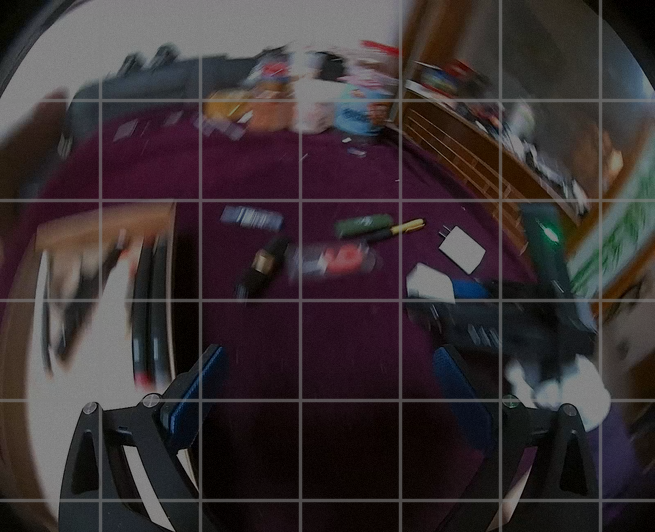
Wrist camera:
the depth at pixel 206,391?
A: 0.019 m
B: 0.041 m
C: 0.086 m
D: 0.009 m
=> C
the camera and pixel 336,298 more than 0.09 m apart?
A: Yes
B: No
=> A
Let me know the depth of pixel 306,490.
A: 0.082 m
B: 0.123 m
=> B
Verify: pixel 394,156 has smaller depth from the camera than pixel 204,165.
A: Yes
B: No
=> B
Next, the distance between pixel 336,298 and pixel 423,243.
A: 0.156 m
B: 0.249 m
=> A
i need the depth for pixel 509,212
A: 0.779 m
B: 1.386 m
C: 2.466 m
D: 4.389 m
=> A
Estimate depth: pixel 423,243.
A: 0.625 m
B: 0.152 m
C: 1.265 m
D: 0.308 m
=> D
